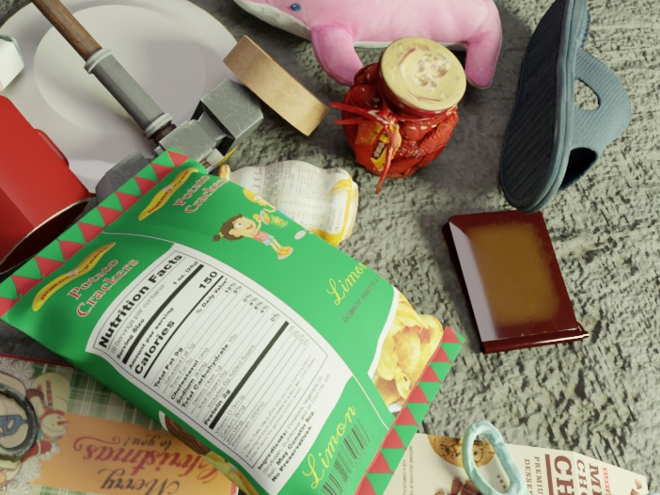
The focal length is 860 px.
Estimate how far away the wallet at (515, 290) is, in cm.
69.5
